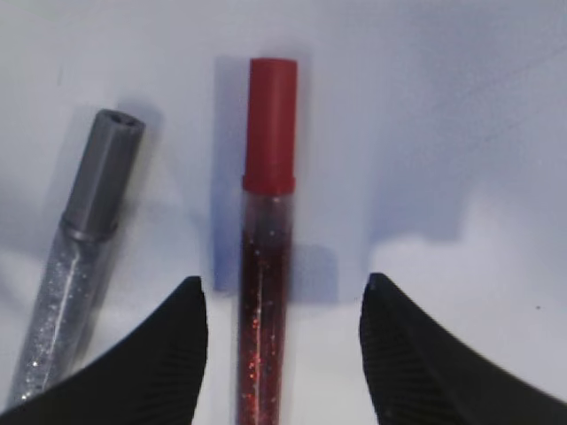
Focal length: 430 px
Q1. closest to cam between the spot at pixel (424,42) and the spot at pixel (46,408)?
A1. spot at pixel (46,408)

